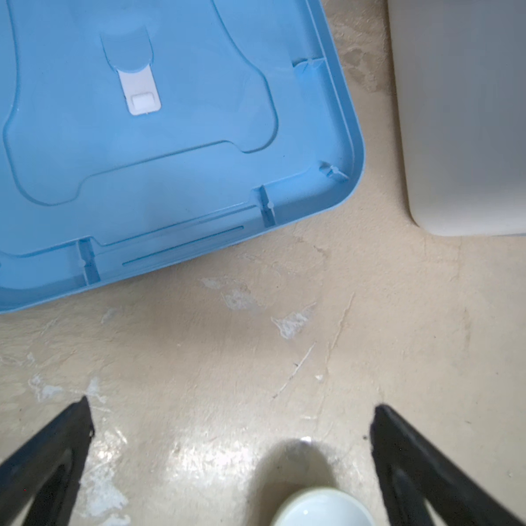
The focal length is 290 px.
the small white bowl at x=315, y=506 depth along approach from fingertips: 0.020 m
the blue lid ahead of fingertips along the approach axis: 0.119 m
shift to point the gripper at the small white bowl: right by 0.046 m, down by 0.092 m
